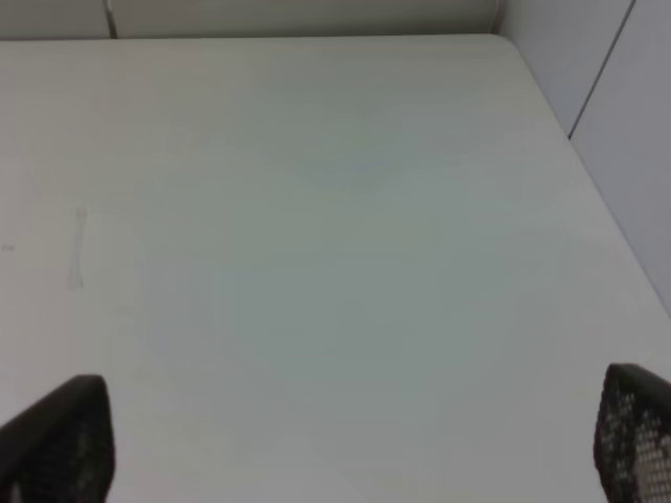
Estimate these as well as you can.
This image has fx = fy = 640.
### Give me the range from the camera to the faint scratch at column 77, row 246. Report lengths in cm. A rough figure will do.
Depth: 47 cm.

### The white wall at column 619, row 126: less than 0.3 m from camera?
no

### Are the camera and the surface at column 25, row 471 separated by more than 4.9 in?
no

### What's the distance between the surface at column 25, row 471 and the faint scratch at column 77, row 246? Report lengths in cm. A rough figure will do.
The distance is about 42 cm.

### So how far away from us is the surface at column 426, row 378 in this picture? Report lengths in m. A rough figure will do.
I'd estimate 0.41 m.

